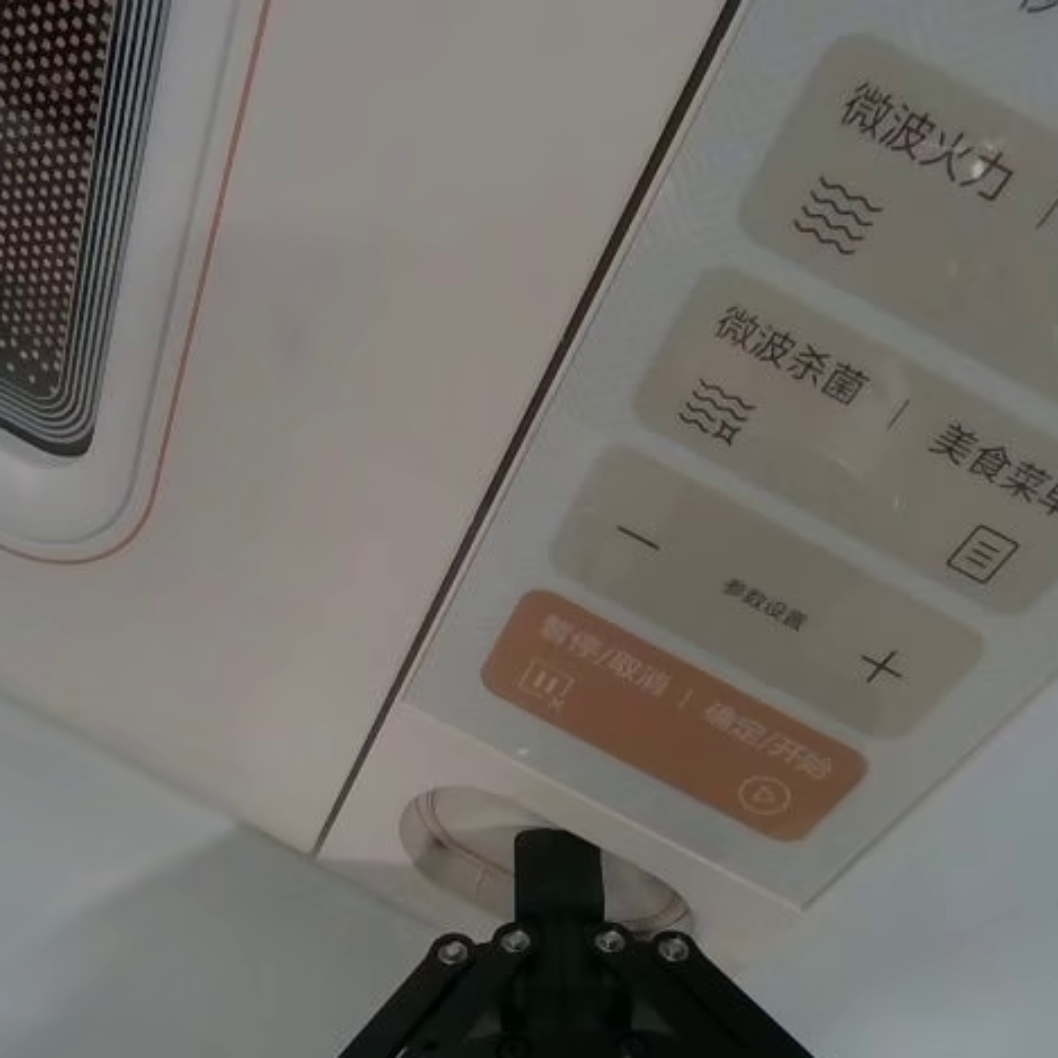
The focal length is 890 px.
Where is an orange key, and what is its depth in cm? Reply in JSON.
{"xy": [668, 716], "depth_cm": 13.9}
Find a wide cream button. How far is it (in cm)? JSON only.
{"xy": [447, 817], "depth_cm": 16.4}
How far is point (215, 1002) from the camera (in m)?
0.165
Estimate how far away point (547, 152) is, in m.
0.105
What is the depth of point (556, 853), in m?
0.151
